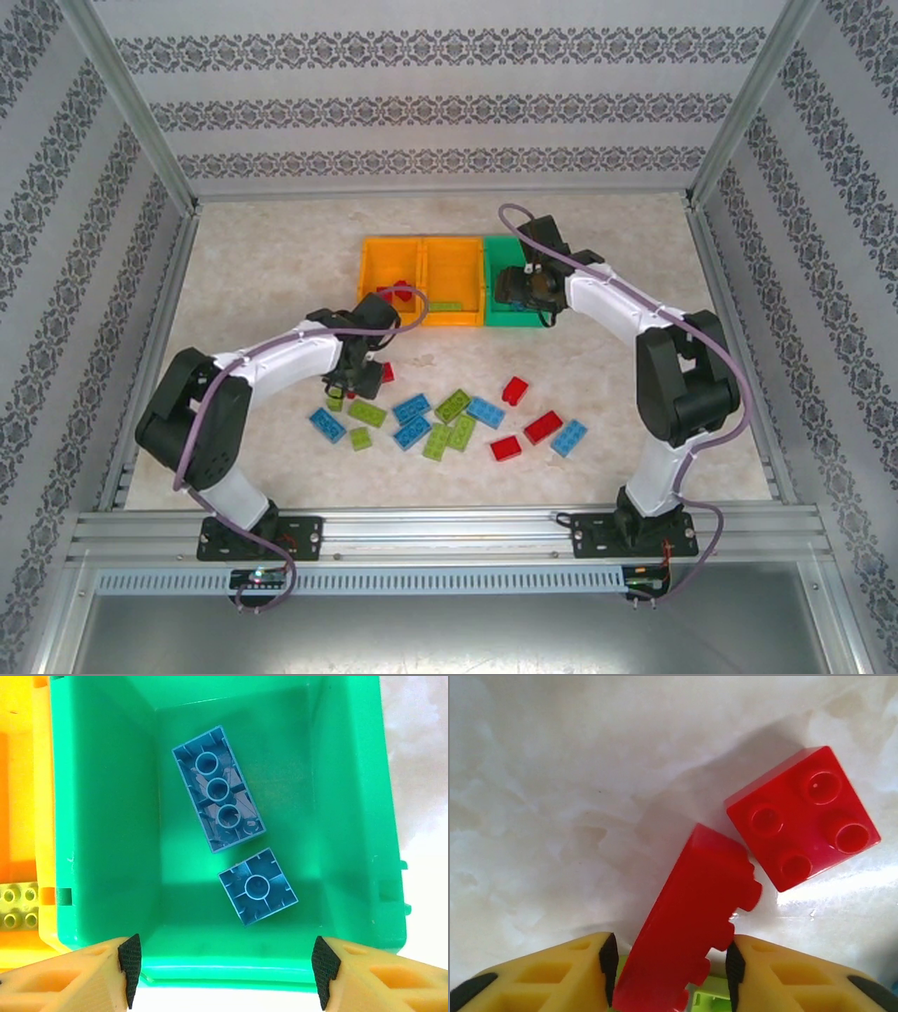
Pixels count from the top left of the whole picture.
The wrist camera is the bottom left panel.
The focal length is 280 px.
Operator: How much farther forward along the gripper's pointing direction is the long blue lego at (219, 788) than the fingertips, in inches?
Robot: About 3 in, forward only.
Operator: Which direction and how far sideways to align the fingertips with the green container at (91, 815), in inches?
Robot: Roughly 2 in left for the green container at (91, 815).
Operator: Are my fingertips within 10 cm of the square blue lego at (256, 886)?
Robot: yep
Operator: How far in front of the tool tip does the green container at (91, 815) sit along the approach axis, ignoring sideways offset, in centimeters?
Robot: Still 4 cm.
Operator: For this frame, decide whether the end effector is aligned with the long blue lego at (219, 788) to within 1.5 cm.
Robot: nope
